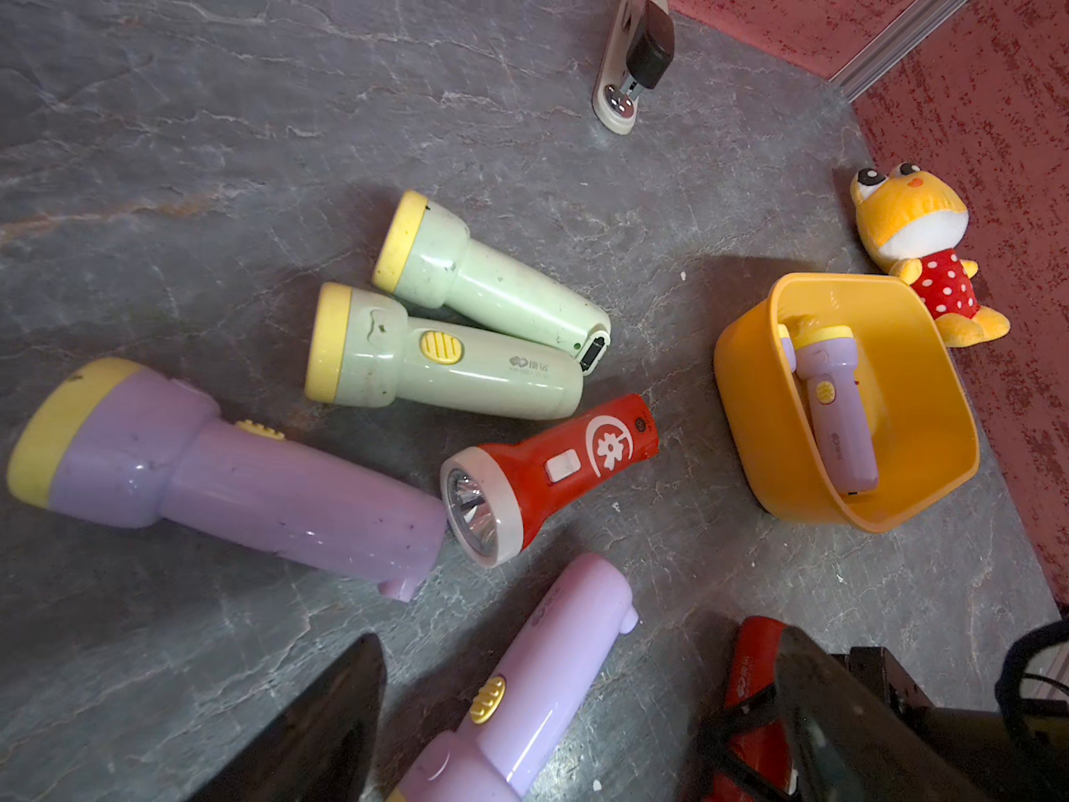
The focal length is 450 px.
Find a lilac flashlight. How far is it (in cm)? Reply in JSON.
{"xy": [485, 761], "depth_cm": 15.9}
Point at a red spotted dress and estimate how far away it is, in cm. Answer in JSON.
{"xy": [943, 288], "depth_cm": 47.0}
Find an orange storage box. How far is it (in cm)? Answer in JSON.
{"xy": [908, 382], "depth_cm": 42.0}
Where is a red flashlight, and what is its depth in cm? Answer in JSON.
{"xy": [507, 486], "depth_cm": 17.9}
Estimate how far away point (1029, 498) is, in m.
0.582
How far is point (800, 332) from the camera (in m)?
0.374
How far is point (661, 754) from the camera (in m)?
0.231
